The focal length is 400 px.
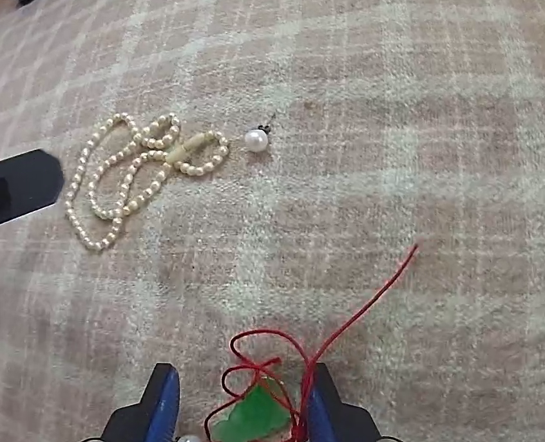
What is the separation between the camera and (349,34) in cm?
15.0

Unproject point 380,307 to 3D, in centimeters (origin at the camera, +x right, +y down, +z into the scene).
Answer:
(3.2, 2.5, 11.2)

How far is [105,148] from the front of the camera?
6.95 inches

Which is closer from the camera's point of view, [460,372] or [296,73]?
[460,372]

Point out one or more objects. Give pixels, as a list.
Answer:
- pearl necklace (133, 180)

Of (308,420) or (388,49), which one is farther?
(388,49)

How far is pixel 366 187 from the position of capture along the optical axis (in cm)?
12.6

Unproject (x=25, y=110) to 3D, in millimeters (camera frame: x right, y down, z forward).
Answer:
(-161, -79, 221)

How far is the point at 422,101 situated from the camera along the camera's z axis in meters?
0.13

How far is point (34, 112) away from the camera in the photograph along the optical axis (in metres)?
0.21

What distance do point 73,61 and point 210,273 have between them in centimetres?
18.1

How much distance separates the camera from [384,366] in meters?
0.11

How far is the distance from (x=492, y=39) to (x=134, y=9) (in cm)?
19.9

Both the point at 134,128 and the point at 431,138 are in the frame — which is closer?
the point at 431,138

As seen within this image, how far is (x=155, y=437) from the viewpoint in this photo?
79 millimetres

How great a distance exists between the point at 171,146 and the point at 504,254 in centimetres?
13.2

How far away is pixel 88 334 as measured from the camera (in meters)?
0.15

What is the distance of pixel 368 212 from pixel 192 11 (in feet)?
0.49
